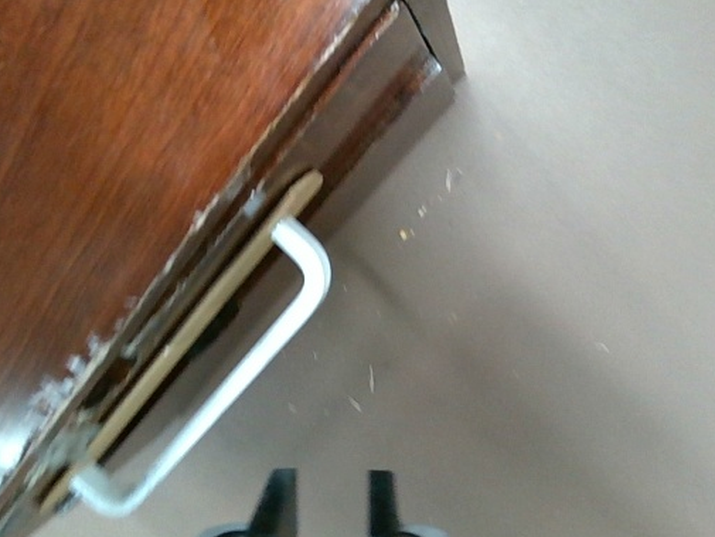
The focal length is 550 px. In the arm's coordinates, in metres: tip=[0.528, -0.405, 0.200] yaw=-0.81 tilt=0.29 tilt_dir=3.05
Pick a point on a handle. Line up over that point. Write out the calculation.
Handle: pixel (92, 483)
Where the gripper would land: (416, 305)
Error right in the picture: about -0.133 m
Error up in the picture: about -0.046 m
Picture right, in the arm's axes = (cos(yaw), sin(yaw)) = (cos(-0.81), sin(-0.81)) = (0.689, -0.724)
Picture up, in the arm's axes = (-sin(yaw), cos(yaw)) = (0.724, 0.689)
Move = error right * picture right + error up * picture up = -0.133 * (0.689, -0.724) + (-0.046) * (0.724, 0.689) = (-0.125, 0.065) m
Target = tip + move = (0.528, -0.405) + (-0.125, 0.065) = (0.403, -0.340) m
Length of the move = sqrt((-0.125)^2 + 0.065^2) = 0.141 m
Already lined up (within 0.02 m)? 0.141 >= 0.02, so no
